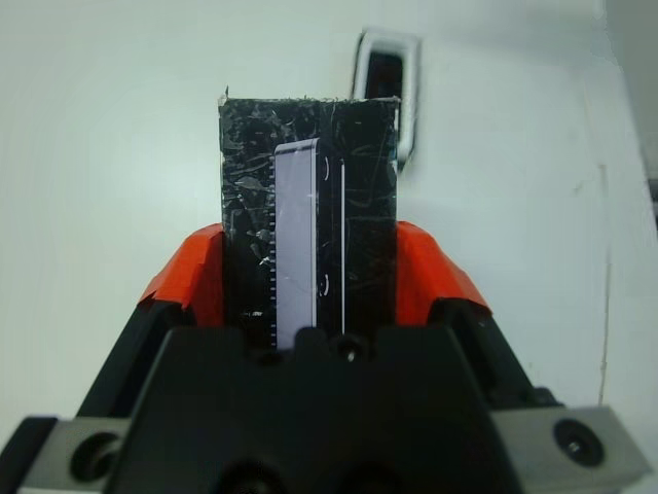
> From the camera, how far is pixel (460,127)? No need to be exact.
Pixel (460,127) sits about 27 centimeters away.
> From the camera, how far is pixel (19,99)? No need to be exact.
Pixel (19,99) sits about 25 centimeters away.
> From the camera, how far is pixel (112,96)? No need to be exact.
Pixel (112,96) sits about 25 centimeters away.
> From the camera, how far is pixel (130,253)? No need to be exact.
Pixel (130,253) sits about 23 centimeters away.
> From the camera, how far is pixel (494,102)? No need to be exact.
Pixel (494,102) sits about 28 centimeters away.
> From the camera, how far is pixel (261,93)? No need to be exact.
Pixel (261,93) sits about 27 centimeters away.
